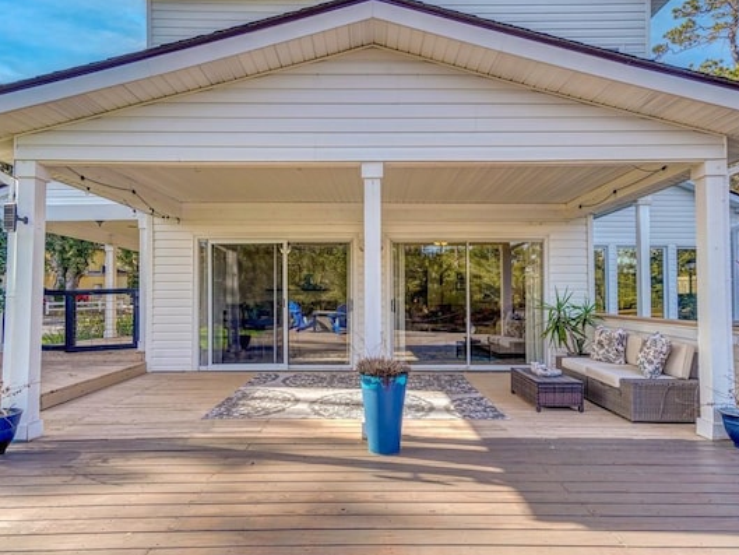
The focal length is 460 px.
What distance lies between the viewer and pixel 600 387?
5.59 m

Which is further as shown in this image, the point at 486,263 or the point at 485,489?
the point at 486,263

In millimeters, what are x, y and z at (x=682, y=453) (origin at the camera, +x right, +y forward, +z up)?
(2676, 3971, -1503)

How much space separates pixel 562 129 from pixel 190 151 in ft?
11.7

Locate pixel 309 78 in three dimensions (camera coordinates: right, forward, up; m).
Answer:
(-0.57, 4.39, 1.90)

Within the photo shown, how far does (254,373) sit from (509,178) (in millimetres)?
4985

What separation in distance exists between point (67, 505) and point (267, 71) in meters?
3.82

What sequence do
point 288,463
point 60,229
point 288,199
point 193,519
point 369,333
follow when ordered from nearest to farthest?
1. point 193,519
2. point 288,463
3. point 369,333
4. point 288,199
5. point 60,229

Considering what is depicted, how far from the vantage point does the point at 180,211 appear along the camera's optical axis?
7.88 m

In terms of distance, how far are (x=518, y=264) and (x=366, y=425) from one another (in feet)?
17.1

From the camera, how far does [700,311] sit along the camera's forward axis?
4.56m

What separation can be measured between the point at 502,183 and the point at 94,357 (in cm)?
742

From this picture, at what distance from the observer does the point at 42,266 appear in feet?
14.5

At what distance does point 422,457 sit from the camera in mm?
3859

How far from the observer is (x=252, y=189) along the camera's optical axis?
6.89m

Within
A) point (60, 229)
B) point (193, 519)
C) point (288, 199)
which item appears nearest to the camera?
point (193, 519)

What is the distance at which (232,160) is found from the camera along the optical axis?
440cm

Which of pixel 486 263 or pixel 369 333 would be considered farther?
pixel 486 263

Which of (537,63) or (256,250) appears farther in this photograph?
(256,250)

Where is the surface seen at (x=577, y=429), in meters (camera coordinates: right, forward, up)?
(2.09, 4.65, -1.52)

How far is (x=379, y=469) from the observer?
361cm

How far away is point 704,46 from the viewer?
16.7 meters

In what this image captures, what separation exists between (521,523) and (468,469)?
2.77 ft
